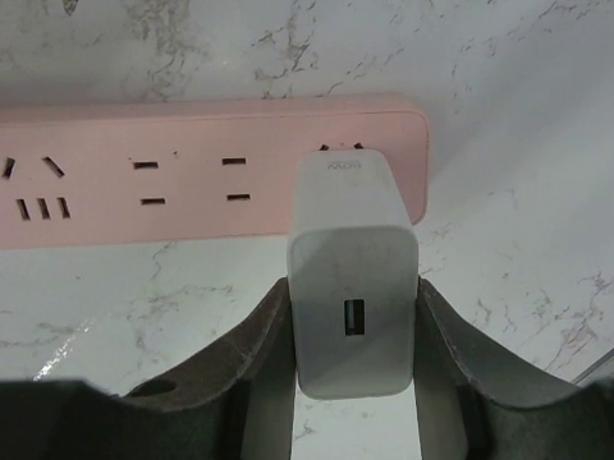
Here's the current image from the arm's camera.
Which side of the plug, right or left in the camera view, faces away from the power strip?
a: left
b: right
b
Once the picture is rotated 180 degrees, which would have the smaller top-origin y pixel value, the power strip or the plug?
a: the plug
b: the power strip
a
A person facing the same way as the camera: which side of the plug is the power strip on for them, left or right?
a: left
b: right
a
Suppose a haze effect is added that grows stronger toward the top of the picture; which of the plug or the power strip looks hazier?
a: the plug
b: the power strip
b
